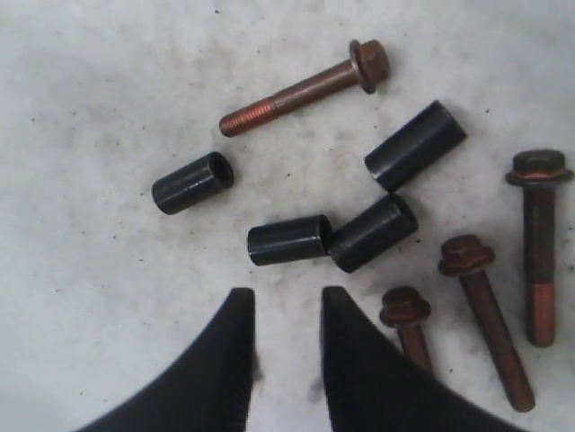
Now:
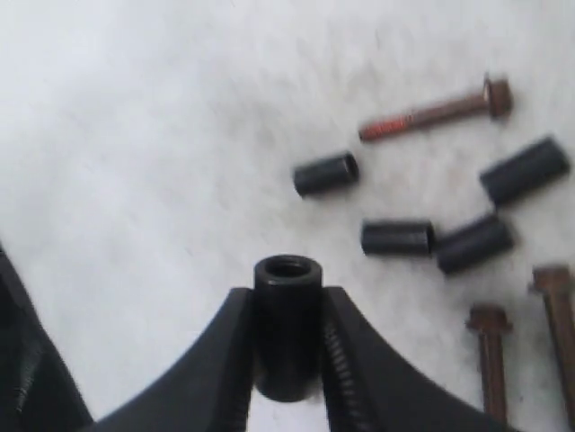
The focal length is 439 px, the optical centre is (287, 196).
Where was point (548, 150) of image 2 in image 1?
[438, 114]
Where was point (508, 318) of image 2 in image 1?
[426, 299]
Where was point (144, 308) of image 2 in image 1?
[40, 359]
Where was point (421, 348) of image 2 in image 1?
hidden
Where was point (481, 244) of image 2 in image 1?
[382, 237]
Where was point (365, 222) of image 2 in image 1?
[253, 225]
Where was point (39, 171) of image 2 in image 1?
out of view
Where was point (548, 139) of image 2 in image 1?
[436, 104]
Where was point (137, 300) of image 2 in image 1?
[29, 352]
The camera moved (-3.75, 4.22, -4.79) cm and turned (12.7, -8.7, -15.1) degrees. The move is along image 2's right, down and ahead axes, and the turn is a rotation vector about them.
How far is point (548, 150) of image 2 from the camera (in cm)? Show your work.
Same point in image 1: (438, 114)
Lens distortion: small
Without the rotation = (438, 114) rotated by (-12.7, 8.7, 15.1) degrees = (520, 263)
Shift in y = 263 - 150 = 113 px
Pixels from centre = 263 - 196 = 67 px
Depth = (focal length * move down - pixels from centre * move ahead) / shift = (439 * 4.22 - 67 * (-4.79)) / 113 = (1852.58 - (-320.93)) / 113 = 2173.51 / 113 = 19.2 cm
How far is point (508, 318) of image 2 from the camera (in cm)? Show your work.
Same point in image 1: (426, 299)
Lens distortion: small
Without the rotation = (426, 299) rotated by (-12.7, 8.7, 15.1) degrees = (469, 468)
Shift in y = 468 - 318 = 150 px
Pixels from centre = 468 - 196 = 272 px
Depth = (focal length * move down - pixels from centre * move ahead) / shift = (439 * 4.22 - 272 * (-4.79)) / 150 = (1852.58 - (-1302.88)) / 150 = 3155.46 / 150 = 21.0 cm
